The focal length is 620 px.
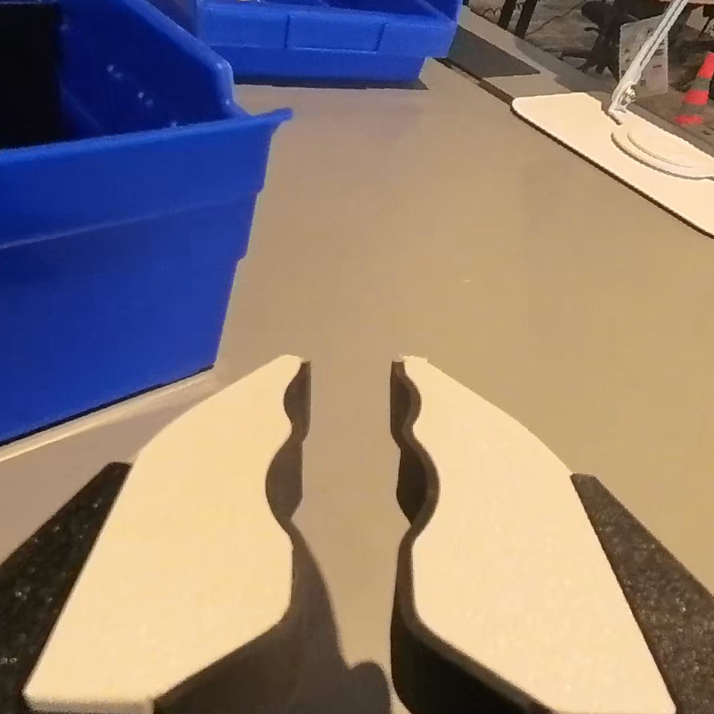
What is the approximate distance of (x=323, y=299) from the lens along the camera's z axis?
29.3 cm

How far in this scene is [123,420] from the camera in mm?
216

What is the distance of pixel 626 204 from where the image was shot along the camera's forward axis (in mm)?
452

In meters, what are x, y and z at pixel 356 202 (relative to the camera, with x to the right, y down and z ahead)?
(-0.001, -0.087, 0.368)

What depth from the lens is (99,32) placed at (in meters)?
0.239

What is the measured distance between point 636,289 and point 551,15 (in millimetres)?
5577

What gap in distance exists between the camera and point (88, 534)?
0.078 meters

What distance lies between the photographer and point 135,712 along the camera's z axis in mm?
59

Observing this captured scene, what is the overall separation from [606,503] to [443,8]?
0.507 meters

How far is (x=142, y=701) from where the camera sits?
5.9 centimetres

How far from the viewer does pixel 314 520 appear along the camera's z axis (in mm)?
203

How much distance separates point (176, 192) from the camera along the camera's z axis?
0.173 m

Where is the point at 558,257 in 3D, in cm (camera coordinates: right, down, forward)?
(11.7, -5.7, 37.3)

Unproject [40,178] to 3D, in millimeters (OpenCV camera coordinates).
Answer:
(-72, -40, 145)

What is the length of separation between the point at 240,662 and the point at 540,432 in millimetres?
213
